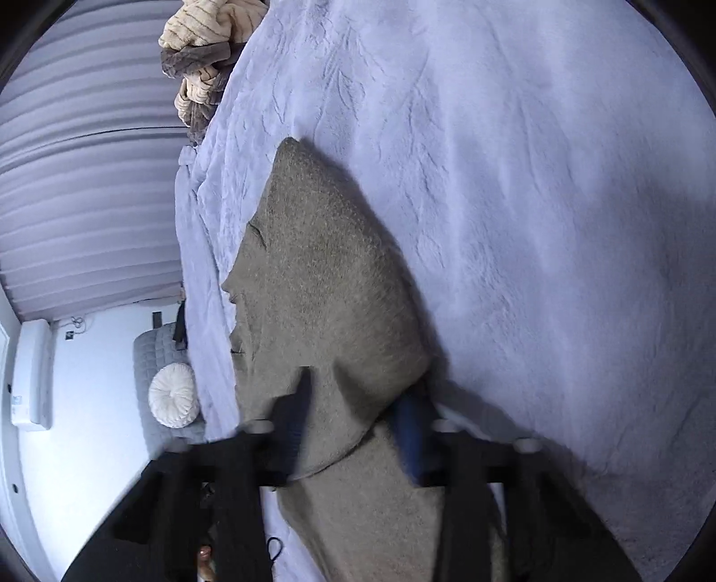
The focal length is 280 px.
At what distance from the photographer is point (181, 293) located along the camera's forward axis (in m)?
1.982

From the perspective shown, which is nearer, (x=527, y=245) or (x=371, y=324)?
(x=527, y=245)

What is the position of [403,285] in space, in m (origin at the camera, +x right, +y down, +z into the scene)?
(0.021, -0.008, 0.112)

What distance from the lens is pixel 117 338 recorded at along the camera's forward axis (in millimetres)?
1530

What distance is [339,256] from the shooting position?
0.425 feet

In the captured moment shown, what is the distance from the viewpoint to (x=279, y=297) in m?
0.184

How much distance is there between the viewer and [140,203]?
1241mm

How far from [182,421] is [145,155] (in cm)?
150.1

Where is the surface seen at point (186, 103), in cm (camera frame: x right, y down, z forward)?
(-47.1, -57.2, 51.9)

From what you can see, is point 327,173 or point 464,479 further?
point 327,173

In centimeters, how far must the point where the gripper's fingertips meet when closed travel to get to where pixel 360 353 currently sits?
2.2

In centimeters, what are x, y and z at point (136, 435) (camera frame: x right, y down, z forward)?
(-134.6, 80.8, 119.1)

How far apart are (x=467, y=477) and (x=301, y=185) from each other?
15.2cm

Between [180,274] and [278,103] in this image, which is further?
[180,274]

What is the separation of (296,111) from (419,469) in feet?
0.669

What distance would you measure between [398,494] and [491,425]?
0.078 metres

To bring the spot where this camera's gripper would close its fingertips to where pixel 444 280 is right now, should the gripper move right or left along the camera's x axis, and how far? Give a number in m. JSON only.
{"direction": "right", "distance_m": 0.032}

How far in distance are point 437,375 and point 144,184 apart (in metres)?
1.813

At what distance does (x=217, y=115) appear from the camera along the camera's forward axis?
14.63 inches

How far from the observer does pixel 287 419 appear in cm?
8.4

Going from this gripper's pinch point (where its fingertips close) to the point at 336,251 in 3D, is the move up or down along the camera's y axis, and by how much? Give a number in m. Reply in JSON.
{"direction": "up", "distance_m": 0.062}

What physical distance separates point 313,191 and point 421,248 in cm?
7.1

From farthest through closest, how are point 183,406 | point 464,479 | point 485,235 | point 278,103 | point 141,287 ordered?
point 141,287 > point 183,406 > point 278,103 > point 485,235 > point 464,479

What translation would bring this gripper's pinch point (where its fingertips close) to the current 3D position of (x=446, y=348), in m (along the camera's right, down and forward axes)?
(0.035, -0.020, -0.026)

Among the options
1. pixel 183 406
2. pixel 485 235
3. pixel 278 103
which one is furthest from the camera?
pixel 183 406

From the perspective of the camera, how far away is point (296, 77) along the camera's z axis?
13.8 centimetres

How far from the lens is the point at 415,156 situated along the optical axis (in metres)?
0.094
